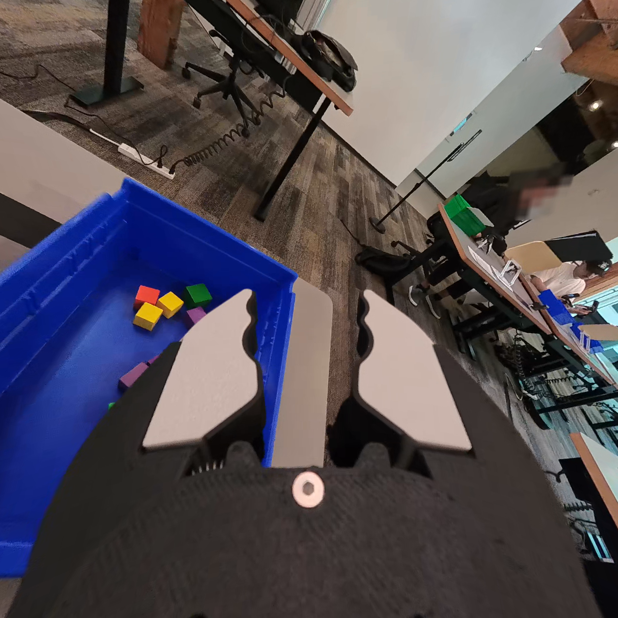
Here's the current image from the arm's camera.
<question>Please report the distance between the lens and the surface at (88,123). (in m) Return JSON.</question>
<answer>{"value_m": 1.319}</answer>
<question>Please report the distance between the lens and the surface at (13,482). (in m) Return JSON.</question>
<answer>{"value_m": 0.191}</answer>
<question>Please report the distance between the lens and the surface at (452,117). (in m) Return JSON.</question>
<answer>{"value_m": 3.551}</answer>
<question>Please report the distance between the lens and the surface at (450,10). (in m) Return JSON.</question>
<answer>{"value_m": 2.845}</answer>
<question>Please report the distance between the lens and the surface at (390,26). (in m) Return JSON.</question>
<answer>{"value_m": 2.957}</answer>
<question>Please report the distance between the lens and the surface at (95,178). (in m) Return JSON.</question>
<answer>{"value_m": 0.360}</answer>
